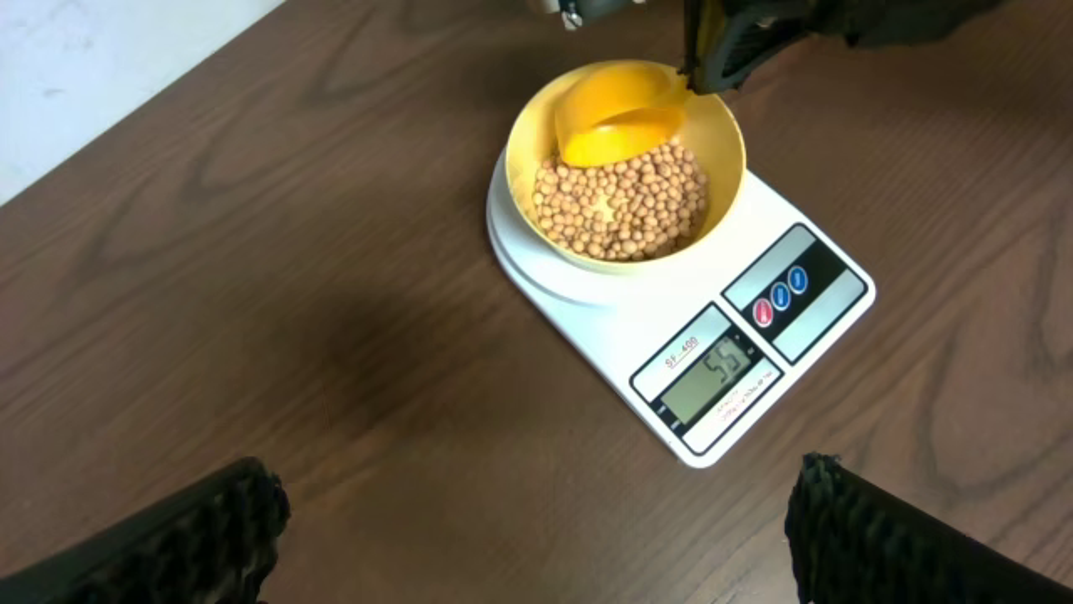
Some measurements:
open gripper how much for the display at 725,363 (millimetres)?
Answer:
Approximately 21 mm
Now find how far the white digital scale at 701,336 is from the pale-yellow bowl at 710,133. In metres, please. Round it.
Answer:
Approximately 0.11 m
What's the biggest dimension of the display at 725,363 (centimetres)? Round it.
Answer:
Approximately 5 cm
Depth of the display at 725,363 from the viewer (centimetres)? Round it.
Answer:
Approximately 30 cm
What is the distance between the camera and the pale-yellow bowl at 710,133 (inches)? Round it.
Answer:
Approximately 11 in
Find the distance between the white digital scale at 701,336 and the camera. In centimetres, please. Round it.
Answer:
Approximately 30 cm
